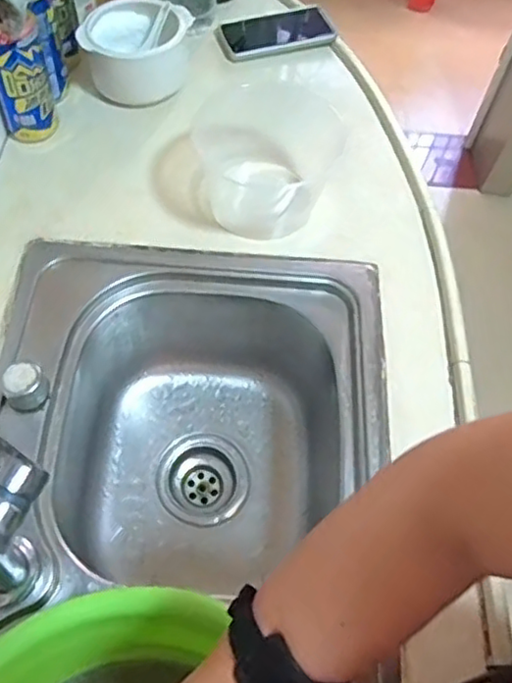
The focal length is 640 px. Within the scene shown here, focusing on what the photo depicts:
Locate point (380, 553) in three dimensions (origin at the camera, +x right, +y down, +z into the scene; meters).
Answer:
(0.064, 0.109, 0.346)

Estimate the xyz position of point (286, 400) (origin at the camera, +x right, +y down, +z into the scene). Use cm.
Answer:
(3.8, 7.3, 81.3)

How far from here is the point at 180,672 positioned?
1.833ft

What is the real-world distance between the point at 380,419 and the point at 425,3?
1902mm

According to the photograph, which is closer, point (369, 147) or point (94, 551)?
point (94, 551)

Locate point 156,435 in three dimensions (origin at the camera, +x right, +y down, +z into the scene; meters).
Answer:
(-0.124, 0.116, 0.798)

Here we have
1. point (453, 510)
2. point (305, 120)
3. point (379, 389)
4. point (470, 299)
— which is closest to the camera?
point (453, 510)

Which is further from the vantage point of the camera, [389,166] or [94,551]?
[389,166]

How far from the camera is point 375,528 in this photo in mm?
347

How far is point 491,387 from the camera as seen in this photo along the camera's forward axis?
1.460 meters

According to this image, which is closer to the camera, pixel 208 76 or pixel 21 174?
pixel 21 174

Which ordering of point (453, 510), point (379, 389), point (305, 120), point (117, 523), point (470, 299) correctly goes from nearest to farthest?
1. point (453, 510)
2. point (379, 389)
3. point (117, 523)
4. point (305, 120)
5. point (470, 299)

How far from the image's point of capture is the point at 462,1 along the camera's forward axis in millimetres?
2071

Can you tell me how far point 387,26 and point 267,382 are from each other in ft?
5.634

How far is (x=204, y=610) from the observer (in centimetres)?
51.0

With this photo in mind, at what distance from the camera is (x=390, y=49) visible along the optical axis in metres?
2.055

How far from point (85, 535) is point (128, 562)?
0.055 metres

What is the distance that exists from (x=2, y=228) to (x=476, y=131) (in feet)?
4.696

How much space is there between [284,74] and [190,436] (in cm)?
49.3

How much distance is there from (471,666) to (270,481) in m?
0.309

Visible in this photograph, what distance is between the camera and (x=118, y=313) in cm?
71.4

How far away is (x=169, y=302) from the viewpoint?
2.360ft

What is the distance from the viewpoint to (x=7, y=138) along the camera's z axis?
2.504 ft
